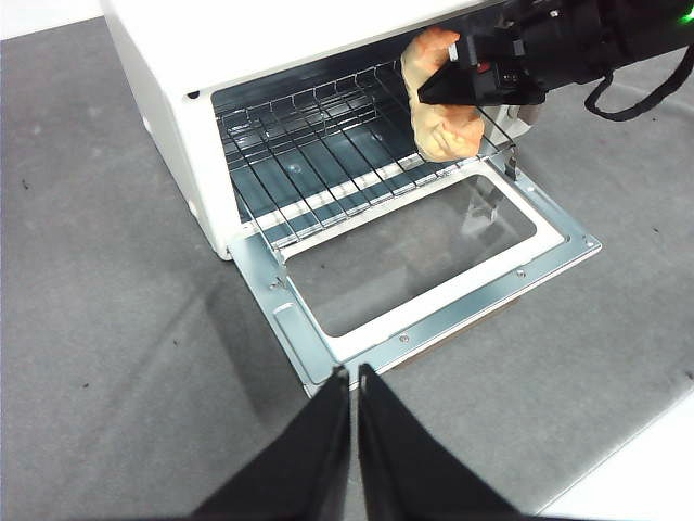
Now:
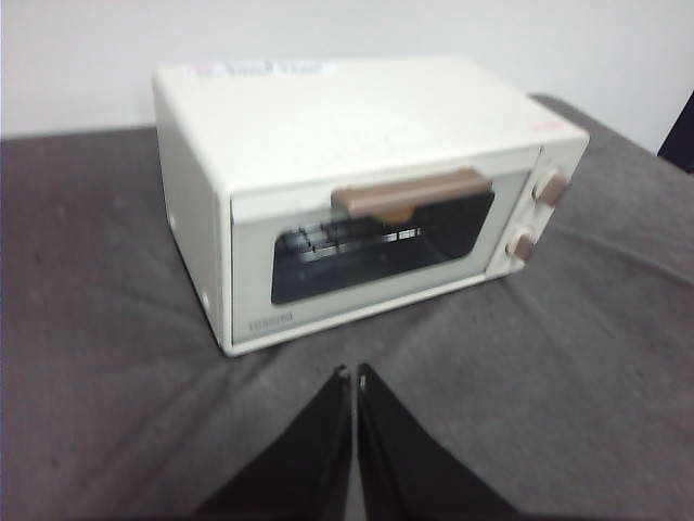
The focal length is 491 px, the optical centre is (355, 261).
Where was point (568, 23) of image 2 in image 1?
out of view
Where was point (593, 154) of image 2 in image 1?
out of view
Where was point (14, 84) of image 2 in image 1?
out of view
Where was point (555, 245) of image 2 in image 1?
[568, 97]
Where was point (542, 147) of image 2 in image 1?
out of view
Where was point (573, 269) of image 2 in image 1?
[587, 122]
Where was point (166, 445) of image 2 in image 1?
[185, 354]
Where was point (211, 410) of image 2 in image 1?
[223, 316]
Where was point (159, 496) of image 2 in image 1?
[187, 400]
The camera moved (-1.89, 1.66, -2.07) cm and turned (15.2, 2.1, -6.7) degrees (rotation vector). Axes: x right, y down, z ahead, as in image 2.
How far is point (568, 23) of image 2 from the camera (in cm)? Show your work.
Match in image 1: out of view, so can't triangulate
Estimated depth ≈ 106.5 cm
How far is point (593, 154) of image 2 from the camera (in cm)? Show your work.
Match in image 1: out of view, so can't triangulate
Estimated depth ≈ 93.0 cm
